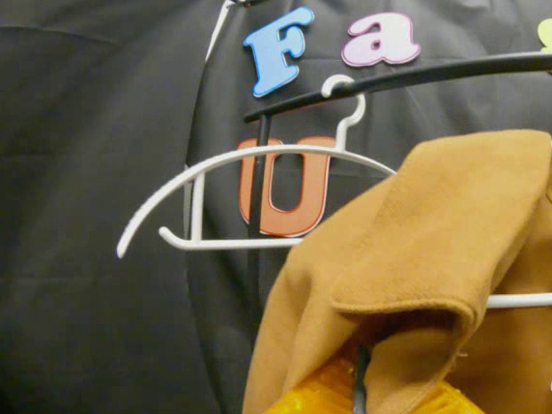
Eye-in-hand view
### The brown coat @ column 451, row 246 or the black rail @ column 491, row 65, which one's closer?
The brown coat.

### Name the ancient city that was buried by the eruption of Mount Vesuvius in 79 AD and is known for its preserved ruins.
Pompeii was buried by the eruption of Mount Vesuvius in 79 AD.

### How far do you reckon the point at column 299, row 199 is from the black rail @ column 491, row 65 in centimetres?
66.2cm.

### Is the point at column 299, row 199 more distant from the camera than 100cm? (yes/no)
No.

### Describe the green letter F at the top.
The letter F is blue, not green.

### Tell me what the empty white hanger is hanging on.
The black rail.

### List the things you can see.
I can see a tan coat, a white hanger, a black rail, some colourful letters and a dark sheet behind them.

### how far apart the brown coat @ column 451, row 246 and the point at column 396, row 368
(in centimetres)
5.3cm.

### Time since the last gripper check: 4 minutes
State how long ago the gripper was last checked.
4 minutes ago.

